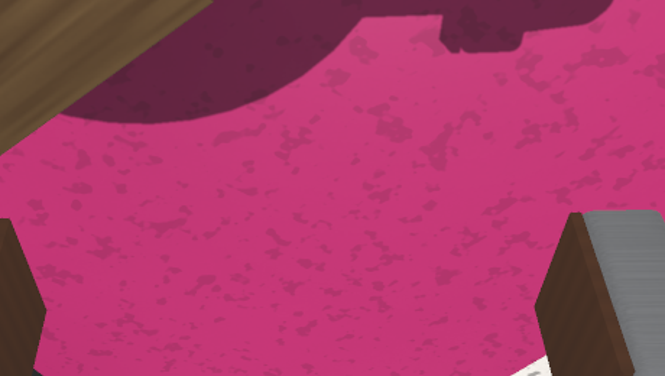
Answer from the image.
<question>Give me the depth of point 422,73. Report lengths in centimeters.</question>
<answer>13.9 centimeters</answer>
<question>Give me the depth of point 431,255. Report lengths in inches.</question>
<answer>7.0 inches</answer>
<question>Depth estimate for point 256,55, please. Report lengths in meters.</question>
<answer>0.133 meters</answer>
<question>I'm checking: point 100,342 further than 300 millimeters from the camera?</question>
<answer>no</answer>
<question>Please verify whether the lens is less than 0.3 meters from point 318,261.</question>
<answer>yes</answer>
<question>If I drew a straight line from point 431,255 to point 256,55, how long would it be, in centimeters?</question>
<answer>6.6 centimeters</answer>
